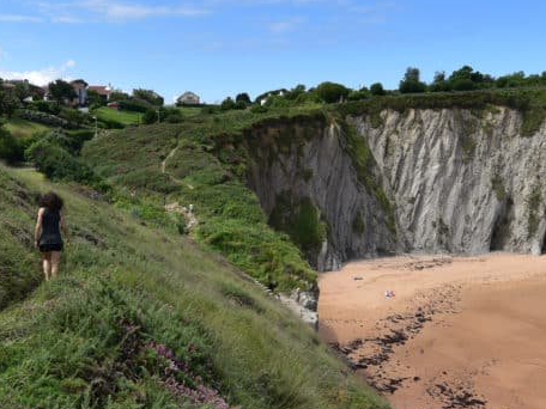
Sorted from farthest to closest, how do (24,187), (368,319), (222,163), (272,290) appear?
(222,163)
(368,319)
(272,290)
(24,187)

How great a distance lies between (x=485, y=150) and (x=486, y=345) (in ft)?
110

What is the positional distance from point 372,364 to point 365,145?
33635 millimetres

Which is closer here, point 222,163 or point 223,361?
point 223,361

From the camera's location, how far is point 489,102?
58.0 metres

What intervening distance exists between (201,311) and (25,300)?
3.43 meters

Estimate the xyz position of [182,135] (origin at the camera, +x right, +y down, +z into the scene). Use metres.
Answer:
(-6.95, -5.19, 43.37)

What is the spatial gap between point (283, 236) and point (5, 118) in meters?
36.5

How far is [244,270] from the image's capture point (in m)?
25.1

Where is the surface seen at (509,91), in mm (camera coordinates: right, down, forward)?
(25082, -11828, 59462)

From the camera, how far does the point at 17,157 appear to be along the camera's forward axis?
3777 centimetres

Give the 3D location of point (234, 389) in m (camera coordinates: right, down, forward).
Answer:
(-0.51, 2.42, 7.09)

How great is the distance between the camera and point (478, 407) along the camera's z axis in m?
20.6

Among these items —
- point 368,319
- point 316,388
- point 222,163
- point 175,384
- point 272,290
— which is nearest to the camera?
point 175,384

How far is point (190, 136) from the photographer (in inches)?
1668

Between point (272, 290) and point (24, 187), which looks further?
point (272, 290)

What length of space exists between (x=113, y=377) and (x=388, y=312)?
2826 cm

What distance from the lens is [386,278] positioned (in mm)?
40908

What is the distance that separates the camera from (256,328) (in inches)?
468

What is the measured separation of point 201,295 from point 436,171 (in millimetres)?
46189

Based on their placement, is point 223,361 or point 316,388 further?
point 316,388

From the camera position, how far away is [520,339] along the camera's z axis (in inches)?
1137

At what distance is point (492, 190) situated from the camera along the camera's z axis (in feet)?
181
